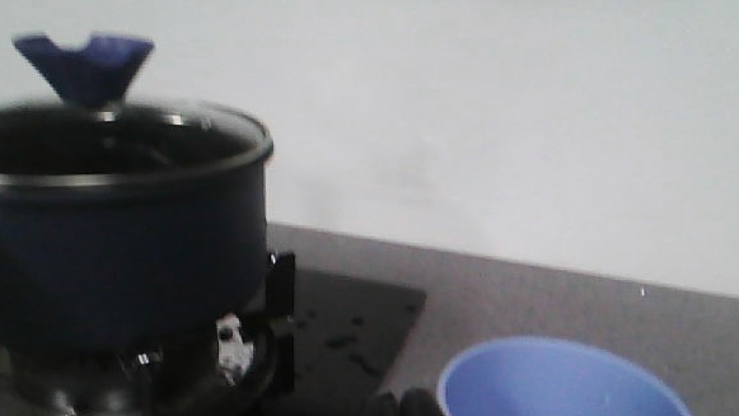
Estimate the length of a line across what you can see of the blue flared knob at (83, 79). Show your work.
Actual size ~ 2.7 cm
Endpoints: (83, 47), (83, 106)
Size in the image = 106 - 47 = 59 px
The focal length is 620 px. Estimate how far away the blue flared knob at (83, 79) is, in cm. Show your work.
Depth = focal length * actual size / size in the image = 620 * 2.7 / 59 = 28.4 cm
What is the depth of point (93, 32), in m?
0.586
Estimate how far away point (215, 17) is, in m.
0.554
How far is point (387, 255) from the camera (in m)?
0.568
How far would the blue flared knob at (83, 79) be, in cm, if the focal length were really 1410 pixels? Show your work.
Depth = focal length * actual size / size in the image = 1410 * 2.7 / 59 = 64.5 cm
